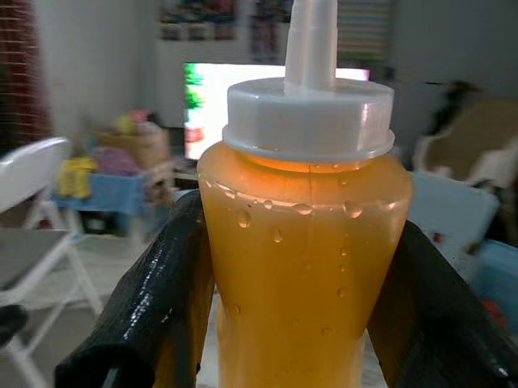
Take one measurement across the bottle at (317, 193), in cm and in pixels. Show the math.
True size ≈ 4.3 cm
Endpoints: (203, 205), (411, 184)
Apparent size = √((411 - 203)² + (205 - 184)²) = 209 px
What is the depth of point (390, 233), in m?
0.063
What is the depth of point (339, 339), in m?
0.073
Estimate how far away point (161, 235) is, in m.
0.068
